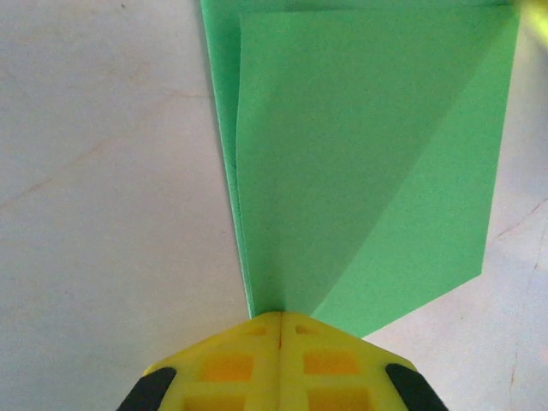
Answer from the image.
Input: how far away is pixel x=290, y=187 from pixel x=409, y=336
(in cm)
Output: Best guess: 8.3 centimeters.
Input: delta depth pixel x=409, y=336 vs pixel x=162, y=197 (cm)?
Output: Depth difference is 5.7 centimeters.
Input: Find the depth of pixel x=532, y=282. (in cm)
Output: 15.8 centimeters or so.
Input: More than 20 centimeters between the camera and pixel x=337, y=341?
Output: no
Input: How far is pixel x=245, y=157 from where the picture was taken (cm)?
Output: The depth is 7.2 centimeters.
